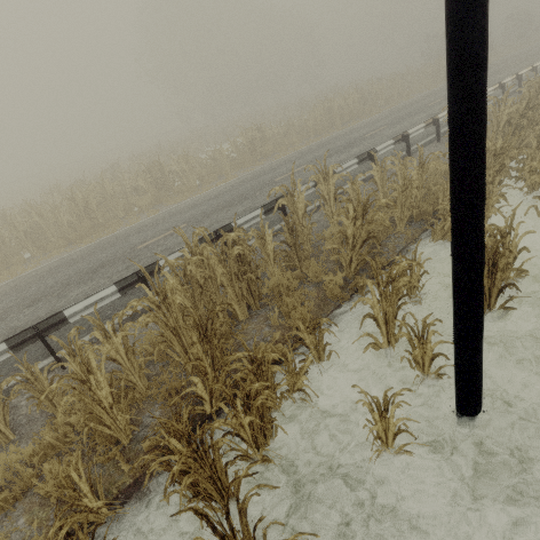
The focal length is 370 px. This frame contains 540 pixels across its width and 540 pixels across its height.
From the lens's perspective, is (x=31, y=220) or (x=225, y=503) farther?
(x=31, y=220)

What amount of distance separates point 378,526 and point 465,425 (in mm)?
1520

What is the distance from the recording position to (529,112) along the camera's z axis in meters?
9.77

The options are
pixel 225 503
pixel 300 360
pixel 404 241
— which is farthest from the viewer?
pixel 404 241

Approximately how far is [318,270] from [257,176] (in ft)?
32.4

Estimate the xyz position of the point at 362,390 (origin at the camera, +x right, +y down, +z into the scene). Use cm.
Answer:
(101, 132, 389)

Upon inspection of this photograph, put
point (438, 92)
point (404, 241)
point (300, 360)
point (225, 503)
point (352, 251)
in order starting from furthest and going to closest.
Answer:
1. point (438, 92)
2. point (404, 241)
3. point (352, 251)
4. point (300, 360)
5. point (225, 503)

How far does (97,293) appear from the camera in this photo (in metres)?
7.51

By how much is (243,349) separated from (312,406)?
1.67 metres

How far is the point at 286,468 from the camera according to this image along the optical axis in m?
4.58

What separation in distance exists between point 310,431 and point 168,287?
2.83 meters

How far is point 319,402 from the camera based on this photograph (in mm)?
5354

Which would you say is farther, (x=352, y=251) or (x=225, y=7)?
(x=225, y=7)

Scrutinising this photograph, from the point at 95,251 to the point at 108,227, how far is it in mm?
3857

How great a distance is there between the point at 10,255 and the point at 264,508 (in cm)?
1593

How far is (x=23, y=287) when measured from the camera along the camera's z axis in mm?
11401

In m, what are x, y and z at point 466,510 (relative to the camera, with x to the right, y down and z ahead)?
(2.03, 2.49, 3.58)

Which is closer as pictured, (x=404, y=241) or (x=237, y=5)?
(x=404, y=241)

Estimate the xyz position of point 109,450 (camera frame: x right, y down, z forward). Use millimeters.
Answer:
(-2137, 2428, 5018)
